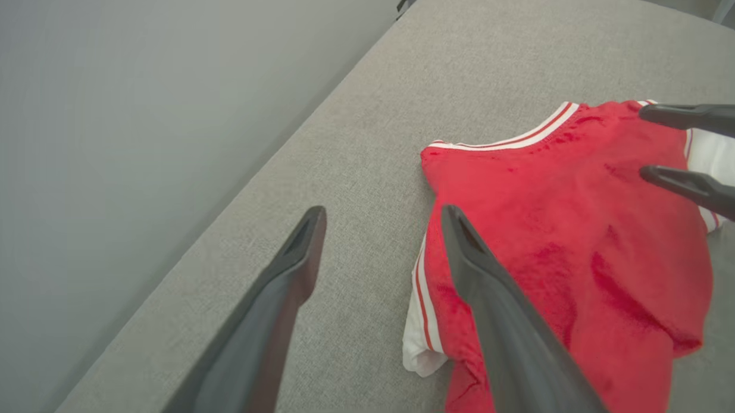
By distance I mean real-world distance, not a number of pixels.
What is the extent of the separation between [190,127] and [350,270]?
0.371 m

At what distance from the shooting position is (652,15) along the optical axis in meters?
0.355

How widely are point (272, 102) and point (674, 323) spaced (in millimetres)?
597

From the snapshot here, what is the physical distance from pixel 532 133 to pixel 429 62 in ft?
0.556

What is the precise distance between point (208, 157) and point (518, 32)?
0.517 metres

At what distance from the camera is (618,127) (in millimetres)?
245

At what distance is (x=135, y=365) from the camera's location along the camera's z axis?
0.847 ft

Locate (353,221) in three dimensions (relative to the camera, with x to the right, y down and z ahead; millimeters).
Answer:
(-13, 14, 280)

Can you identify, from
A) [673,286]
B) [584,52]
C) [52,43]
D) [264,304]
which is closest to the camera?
[264,304]

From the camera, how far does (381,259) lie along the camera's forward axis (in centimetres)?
25.6

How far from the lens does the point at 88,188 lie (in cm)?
37.6

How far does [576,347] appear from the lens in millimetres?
165

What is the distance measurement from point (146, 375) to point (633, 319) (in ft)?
1.221

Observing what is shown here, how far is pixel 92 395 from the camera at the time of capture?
0.840ft

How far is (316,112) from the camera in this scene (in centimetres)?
37.8

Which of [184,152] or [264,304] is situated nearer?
[264,304]

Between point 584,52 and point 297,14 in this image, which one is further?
point 297,14

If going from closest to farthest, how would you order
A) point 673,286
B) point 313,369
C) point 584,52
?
1. point 673,286
2. point 313,369
3. point 584,52

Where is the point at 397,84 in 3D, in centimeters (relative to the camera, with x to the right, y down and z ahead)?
(3.9, -15.5, 36.3)

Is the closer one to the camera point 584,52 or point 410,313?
point 410,313

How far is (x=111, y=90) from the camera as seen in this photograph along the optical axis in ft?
1.123

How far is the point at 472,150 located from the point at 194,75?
405 millimetres

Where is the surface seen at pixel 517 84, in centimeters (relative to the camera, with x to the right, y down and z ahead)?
(17.4, -14.1, 32.5)
